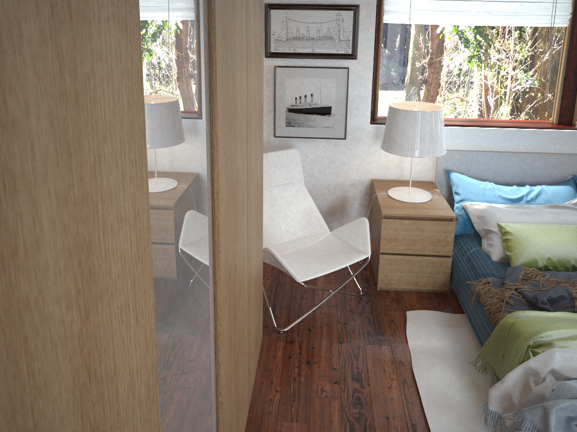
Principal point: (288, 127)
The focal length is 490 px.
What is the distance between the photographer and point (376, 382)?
7.41ft

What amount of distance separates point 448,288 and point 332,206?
97cm

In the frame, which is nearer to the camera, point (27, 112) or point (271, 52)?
point (27, 112)

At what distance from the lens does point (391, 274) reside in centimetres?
297

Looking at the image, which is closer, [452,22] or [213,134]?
[213,134]

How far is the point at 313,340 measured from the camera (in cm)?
254

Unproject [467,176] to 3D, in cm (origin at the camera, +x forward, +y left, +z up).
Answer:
(329, -120, -33)

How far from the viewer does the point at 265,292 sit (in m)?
2.68

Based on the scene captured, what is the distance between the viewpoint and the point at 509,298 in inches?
93.7

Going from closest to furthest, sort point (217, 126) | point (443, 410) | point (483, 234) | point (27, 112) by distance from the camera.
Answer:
point (27, 112), point (217, 126), point (443, 410), point (483, 234)

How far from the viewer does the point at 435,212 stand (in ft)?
9.51

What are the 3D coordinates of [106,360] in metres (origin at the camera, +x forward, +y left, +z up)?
(0.55, 0.20, -0.26)

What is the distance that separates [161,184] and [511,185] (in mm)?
3060

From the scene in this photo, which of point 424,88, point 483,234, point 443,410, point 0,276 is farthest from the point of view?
point 424,88

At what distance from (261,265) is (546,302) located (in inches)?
53.0

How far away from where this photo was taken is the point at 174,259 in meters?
0.85

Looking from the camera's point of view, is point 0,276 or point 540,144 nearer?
point 0,276

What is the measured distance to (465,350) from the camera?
97.3 inches

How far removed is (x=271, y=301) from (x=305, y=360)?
0.54 m

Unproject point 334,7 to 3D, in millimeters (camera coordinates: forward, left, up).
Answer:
(3208, -300, 784)

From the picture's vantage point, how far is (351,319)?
8.92ft

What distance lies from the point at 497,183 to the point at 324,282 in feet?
4.41

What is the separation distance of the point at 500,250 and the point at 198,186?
92.3 inches
